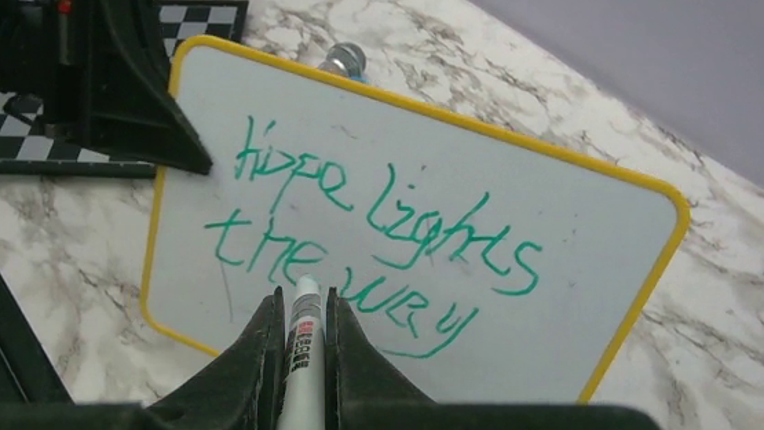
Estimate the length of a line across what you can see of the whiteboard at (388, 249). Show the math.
Real size ≈ 29.4 cm
Endpoints: (157, 177), (631, 325)
Apparent size = √((631 - 157)² + (325 - 177)²) = 497 px
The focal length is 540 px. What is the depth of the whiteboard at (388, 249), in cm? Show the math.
Depth = focal length · real size / apparent size = 540 · 29.4 / 497 = 31.9 cm
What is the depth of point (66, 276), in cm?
55.8
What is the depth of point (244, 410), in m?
0.08
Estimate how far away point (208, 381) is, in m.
0.09
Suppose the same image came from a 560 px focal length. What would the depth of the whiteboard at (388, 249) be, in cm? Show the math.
Depth = focal length · real size / apparent size = 560 · 29.4 / 497 = 33.1 cm
